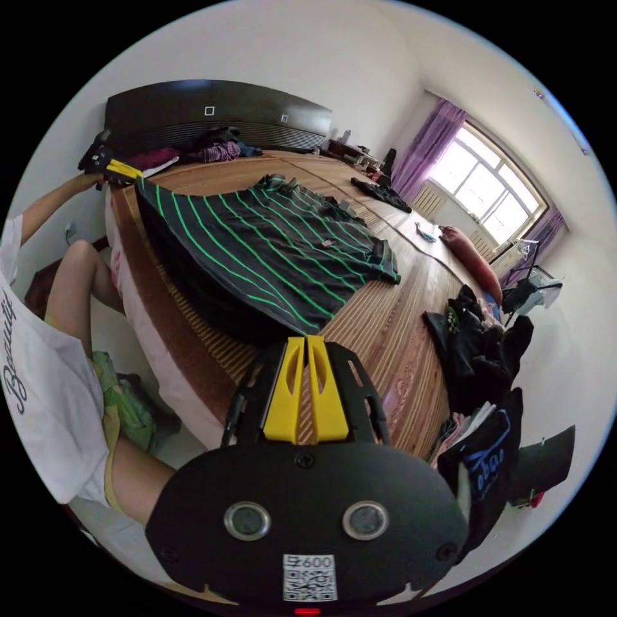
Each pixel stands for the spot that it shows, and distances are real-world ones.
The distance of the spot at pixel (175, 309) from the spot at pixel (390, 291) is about 0.623 m.
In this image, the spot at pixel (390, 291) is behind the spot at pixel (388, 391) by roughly 0.221 m.
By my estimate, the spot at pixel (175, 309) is 0.327 m from the camera.
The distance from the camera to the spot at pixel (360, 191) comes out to 1.108 m.
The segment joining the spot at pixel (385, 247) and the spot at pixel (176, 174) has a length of 1.081 m.
